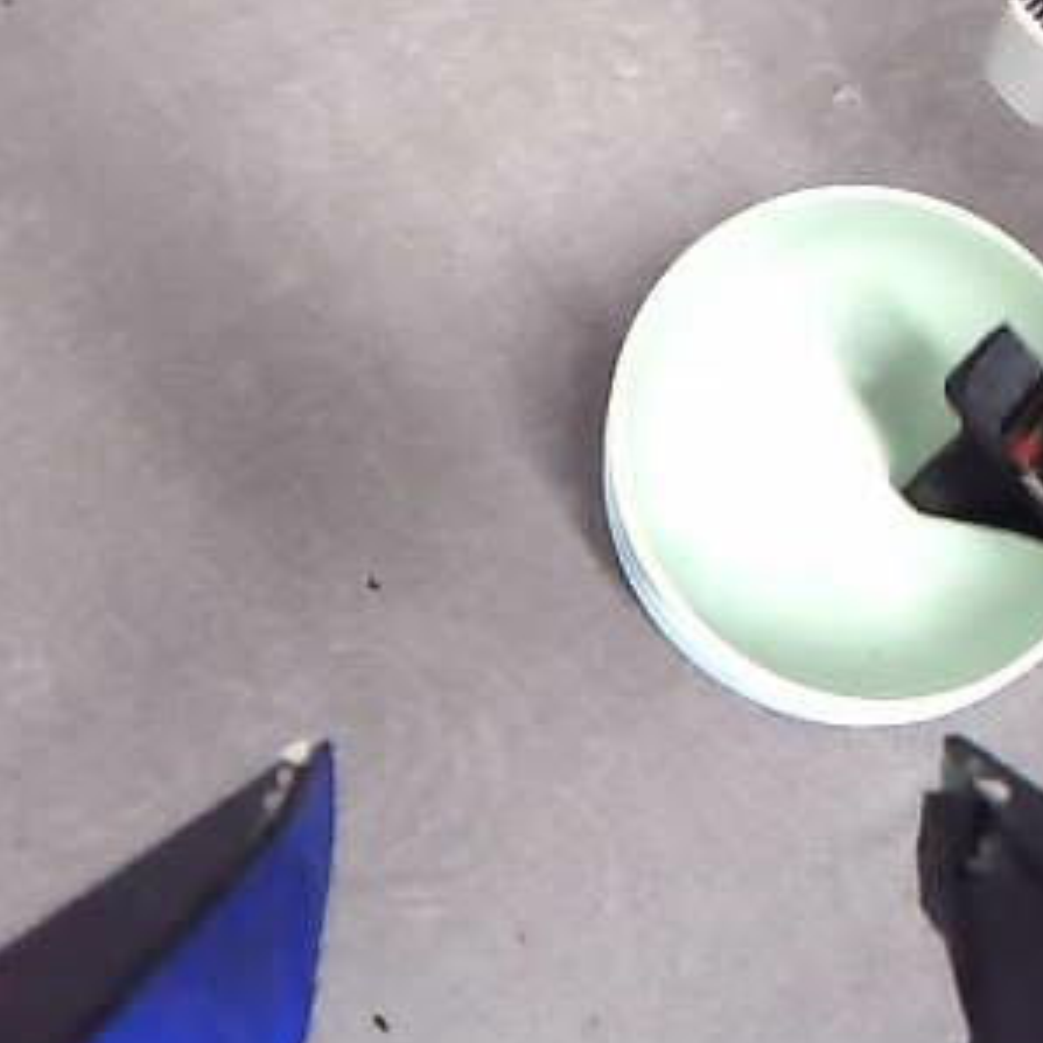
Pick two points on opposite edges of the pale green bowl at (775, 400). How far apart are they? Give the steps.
Physical size ≈ 14.3 cm
Edge pixels: (848, 723), (857, 187)
Apparent size = √((857 − 848)² + (723 − 187)²) = 536 px
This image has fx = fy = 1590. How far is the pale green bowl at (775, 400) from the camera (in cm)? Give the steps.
Depth = focal length × physical size / apparent size = 1590 × 14.3 / 536 = 42.4 cm
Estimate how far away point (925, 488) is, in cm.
45.9
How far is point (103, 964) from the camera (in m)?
0.092
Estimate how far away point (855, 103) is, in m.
0.542
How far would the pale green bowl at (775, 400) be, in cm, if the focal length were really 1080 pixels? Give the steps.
Depth = focal length × physical size / apparent size = 1080 × 14.3 / 536 = 28.8 cm
